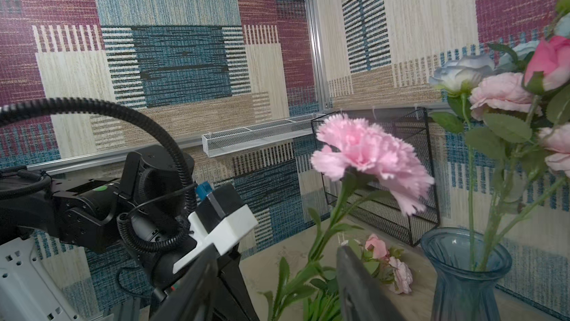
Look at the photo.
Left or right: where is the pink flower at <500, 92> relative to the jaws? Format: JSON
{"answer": "right"}
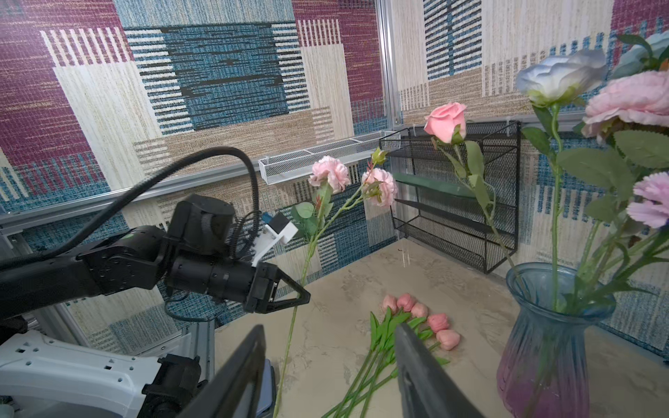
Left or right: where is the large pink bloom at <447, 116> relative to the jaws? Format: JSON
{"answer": "right"}
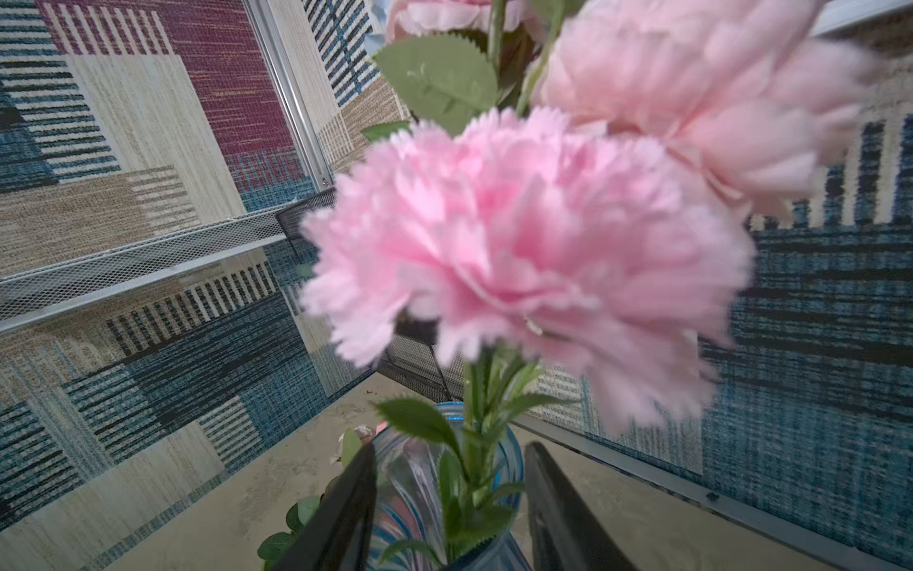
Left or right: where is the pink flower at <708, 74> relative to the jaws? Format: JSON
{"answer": "right"}
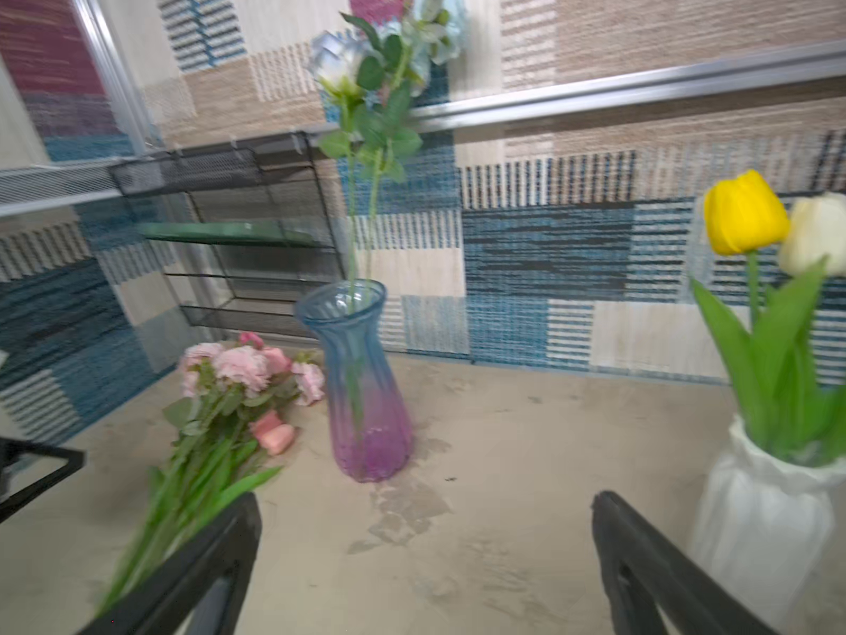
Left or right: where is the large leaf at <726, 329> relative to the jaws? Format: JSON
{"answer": "right"}
